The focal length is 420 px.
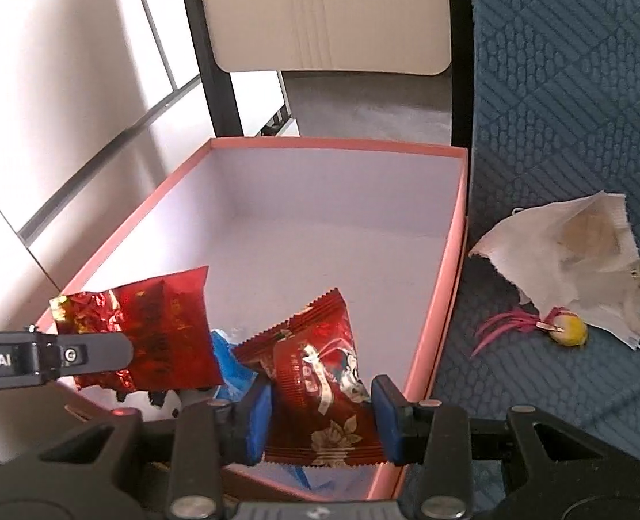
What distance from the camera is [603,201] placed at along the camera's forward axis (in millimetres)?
351

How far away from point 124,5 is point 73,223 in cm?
33.1

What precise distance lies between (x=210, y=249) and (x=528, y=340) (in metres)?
0.377

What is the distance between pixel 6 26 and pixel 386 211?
1.681 feet

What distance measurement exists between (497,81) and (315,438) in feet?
1.114

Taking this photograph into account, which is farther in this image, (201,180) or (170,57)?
(170,57)

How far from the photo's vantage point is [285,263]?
18.98 inches

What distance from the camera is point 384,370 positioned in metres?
0.362

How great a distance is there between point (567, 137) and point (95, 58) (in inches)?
22.91

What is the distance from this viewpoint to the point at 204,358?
0.605 feet

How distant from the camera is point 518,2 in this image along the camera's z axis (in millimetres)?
281

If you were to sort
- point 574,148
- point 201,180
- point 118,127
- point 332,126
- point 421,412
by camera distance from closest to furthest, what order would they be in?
point 421,412 < point 574,148 < point 201,180 < point 118,127 < point 332,126

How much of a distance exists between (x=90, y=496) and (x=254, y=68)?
1.655 feet

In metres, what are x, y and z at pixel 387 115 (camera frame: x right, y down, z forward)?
(0.265, -0.568, 1.602)

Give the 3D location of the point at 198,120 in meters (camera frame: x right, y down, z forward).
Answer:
(-0.218, -0.253, 0.722)

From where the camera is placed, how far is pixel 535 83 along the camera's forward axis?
0.320 metres

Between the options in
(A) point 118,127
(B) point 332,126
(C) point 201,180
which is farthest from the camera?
(B) point 332,126

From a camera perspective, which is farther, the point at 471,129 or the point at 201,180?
the point at 201,180

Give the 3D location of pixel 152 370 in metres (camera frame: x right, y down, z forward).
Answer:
(-0.081, 0.053, 0.191)

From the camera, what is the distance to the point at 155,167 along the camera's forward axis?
0.647m

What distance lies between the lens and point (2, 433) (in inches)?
16.11

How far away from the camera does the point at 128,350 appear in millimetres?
184

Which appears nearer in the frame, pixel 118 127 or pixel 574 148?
pixel 574 148
